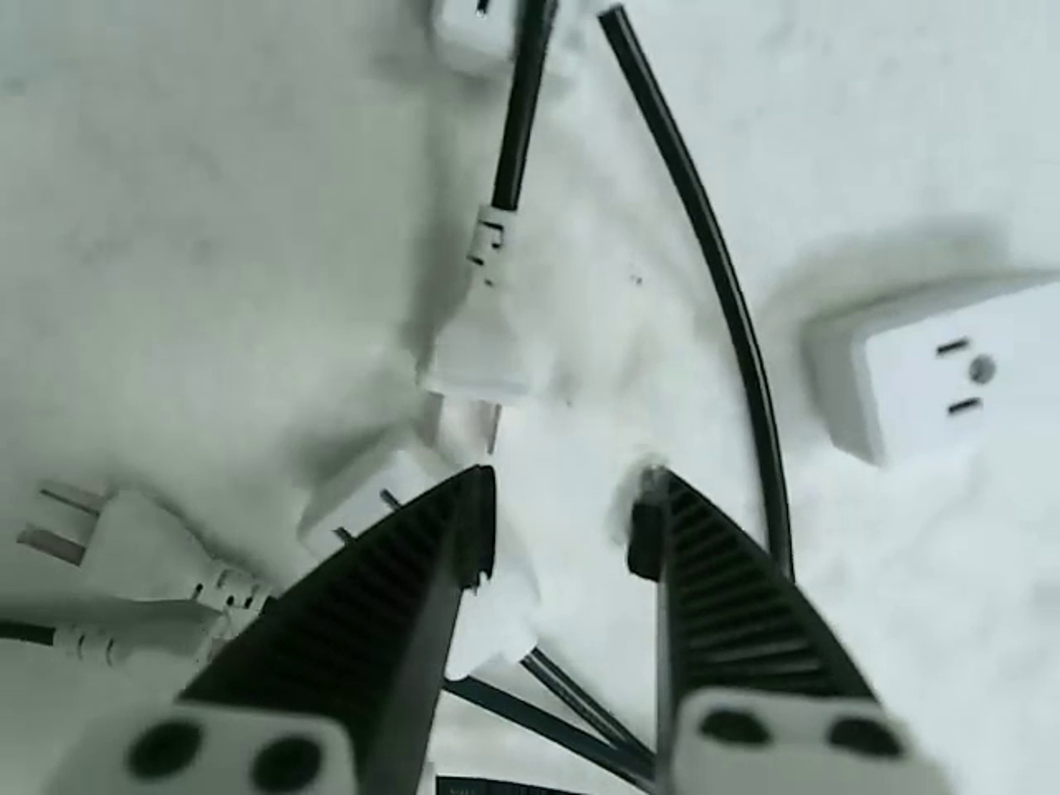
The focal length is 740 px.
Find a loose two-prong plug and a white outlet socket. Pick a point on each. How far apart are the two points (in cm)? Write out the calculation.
Loose two-prong plug: pixel (141, 549), depth ≈ 15.7 cm
White outlet socket: pixel (928, 373), depth ≈ 14.3 cm
Gap in the image plane ≈ 16.2 cm
Depth gap = 15.7 - 14.3 = 1.4 cm
Distance = √(gap in the image plane² + depth gap²) = √(16.2² + 1.4²) = 16.3 cm
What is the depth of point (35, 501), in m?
0.164
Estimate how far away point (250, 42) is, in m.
0.150
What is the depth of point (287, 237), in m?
0.157
